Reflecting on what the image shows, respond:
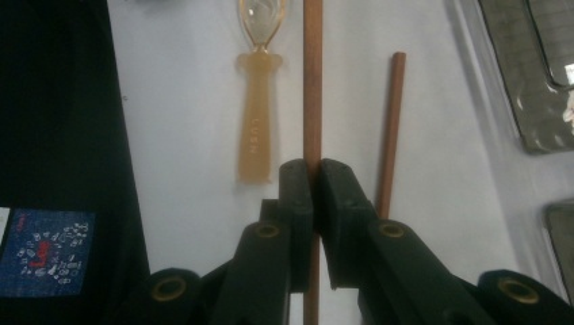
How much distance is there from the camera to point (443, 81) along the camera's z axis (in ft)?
0.63

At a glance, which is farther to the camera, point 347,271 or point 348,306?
point 348,306

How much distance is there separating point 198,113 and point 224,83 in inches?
0.96

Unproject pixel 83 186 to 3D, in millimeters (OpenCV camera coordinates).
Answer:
(-128, 15, 184)

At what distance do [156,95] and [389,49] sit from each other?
150 mm

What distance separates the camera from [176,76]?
0.590 feet

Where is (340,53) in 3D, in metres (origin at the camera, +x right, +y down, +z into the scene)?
(0.035, -0.070, 0.189)

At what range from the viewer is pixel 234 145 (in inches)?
7.02

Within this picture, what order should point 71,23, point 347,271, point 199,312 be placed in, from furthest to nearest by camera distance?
point 71,23
point 347,271
point 199,312

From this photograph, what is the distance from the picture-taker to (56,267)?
17.6cm

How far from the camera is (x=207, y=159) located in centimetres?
17.6

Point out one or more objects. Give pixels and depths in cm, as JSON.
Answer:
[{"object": "longer-looking chopstick", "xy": [312, 81], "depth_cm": 8.6}, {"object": "amber translucent spoon", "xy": [257, 115], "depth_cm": 16.7}]

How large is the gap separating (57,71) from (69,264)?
12.3cm

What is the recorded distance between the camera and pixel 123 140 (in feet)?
0.57

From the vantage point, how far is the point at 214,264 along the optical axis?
0.17 meters

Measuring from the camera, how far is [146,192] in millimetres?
172

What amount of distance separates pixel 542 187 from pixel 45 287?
31.4 centimetres

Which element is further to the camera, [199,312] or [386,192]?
[386,192]
